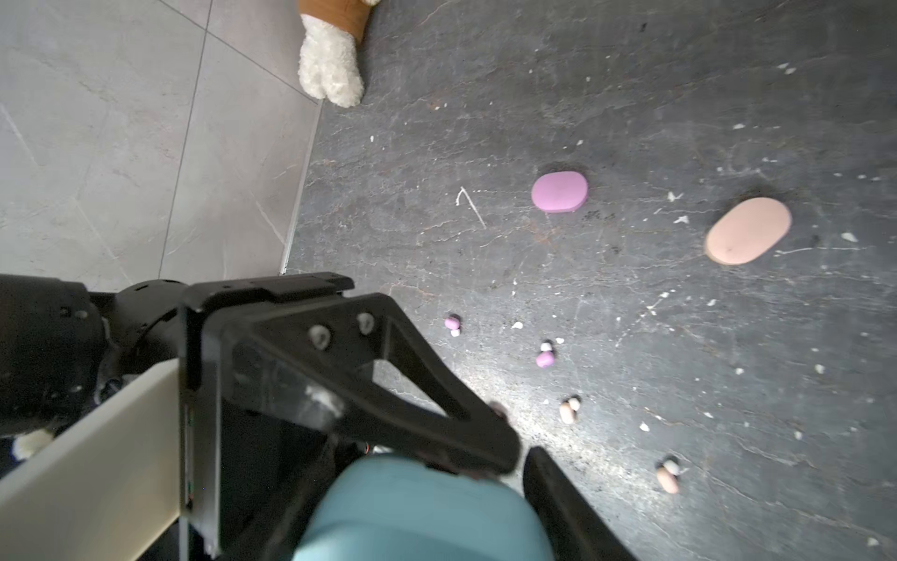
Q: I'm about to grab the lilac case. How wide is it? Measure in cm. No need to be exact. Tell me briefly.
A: About 6 cm.
